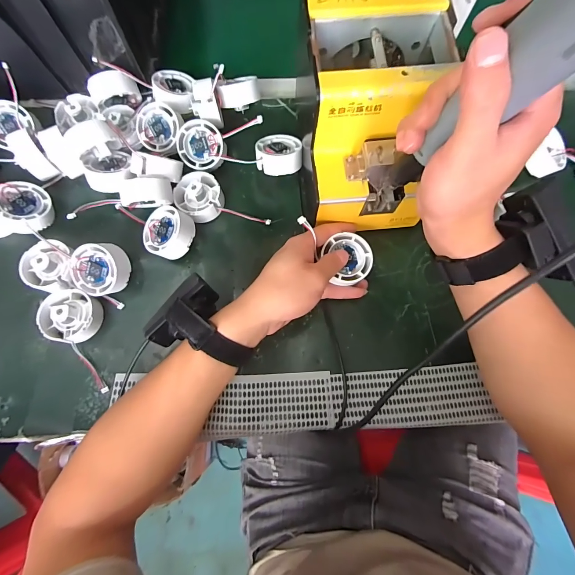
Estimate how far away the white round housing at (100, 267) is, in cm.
33.4
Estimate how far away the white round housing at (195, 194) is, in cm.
36.3
